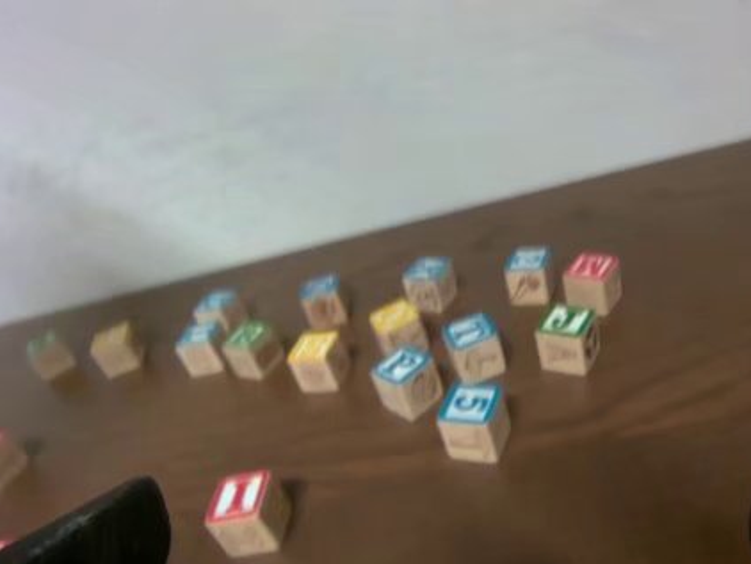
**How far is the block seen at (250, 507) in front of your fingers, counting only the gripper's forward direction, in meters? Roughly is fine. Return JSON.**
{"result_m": 0.15}

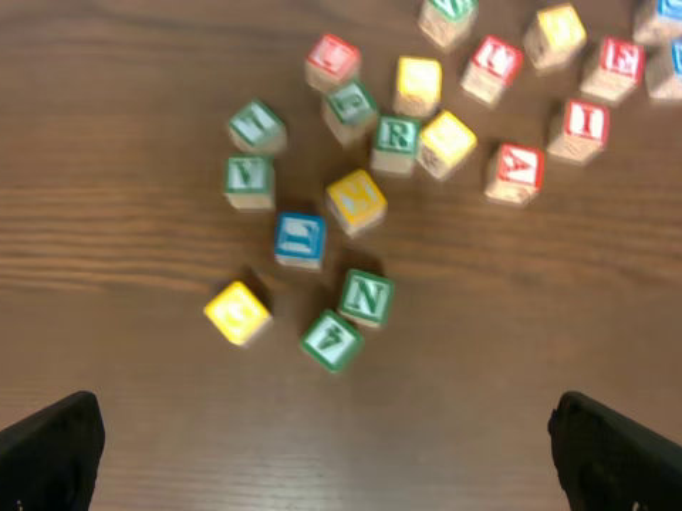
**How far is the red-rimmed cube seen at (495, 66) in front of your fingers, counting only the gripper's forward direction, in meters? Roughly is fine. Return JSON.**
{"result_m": 0.30}

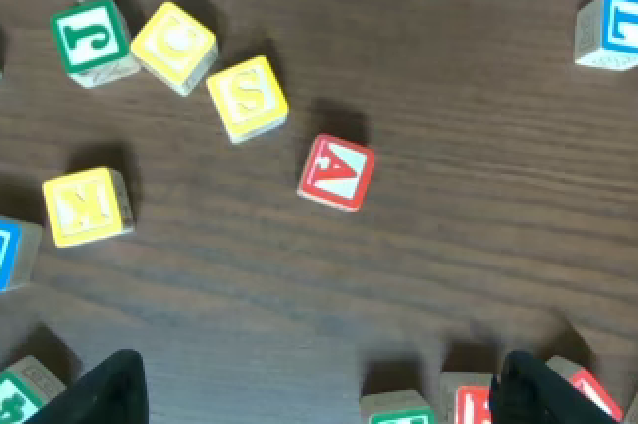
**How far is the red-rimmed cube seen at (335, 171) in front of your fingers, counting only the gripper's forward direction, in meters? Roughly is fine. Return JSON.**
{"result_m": 0.20}

